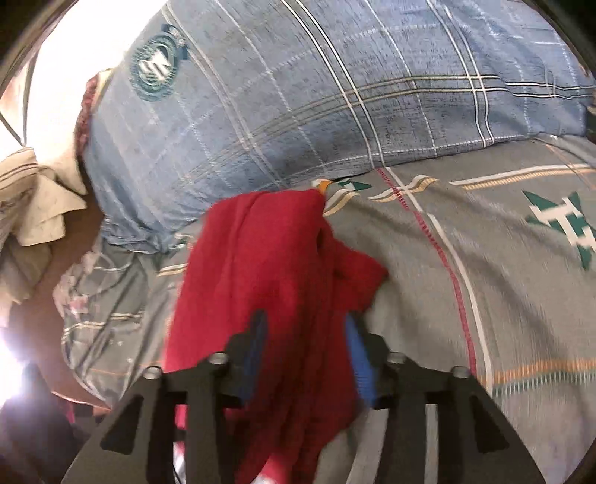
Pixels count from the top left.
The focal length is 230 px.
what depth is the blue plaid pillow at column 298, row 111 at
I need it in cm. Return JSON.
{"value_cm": 24.9}
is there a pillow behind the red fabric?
Yes, there's a blue plaid pillow behind it.
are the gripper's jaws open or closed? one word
open
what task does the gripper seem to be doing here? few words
handling a piece of cloth on a bed
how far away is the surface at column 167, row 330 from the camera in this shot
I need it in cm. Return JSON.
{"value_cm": 32.2}
